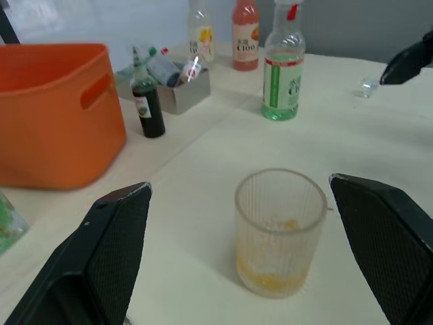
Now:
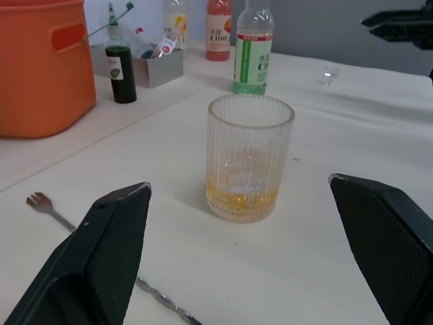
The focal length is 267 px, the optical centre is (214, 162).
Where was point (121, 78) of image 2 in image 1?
[149, 116]
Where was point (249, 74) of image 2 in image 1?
[280, 100]
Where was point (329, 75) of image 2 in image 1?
[369, 86]
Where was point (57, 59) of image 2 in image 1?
[87, 116]
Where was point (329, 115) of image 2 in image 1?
[368, 143]
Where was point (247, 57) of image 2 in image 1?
[277, 82]
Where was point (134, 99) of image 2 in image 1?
[163, 132]
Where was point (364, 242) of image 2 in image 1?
on the gripper
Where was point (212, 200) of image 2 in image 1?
[241, 273]
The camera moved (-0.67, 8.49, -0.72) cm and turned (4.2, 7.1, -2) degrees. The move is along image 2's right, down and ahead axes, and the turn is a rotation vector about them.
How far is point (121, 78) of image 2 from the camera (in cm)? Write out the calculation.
Match in image 1: (149, 116)
Lens distortion: small
Without the rotation = (149, 116) rotated by (-4.2, -7.1, 2) degrees = (115, 132)
Shift in y = 132 - 78 = 54 px
Pixels from centre = 132 - 162 = -30 px
Depth = (focal length * move down - pixels from centre * move ahead) / shift = (267 * 8.49 - (-30) * (-0.72)) / 54 = (2266.83 - 21.6) / 54 = 2245.23 / 54 = 41.6 cm
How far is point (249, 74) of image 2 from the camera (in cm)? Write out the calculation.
Match in image 1: (280, 100)
Lens distortion: small
Without the rotation = (280, 100) rotated by (-4.2, -7.1, 2) degrees = (247, 123)
Shift in y = 123 - 74 = 49 px
Pixels from centre = 123 - 162 = -39 px
Depth = (focal length * move down - pixels from centre * move ahead) / shift = (267 * 8.49 - (-39) * (-0.72)) / 49 = (2266.83 - 28.08) / 49 = 2238.75 / 49 = 45.7 cm
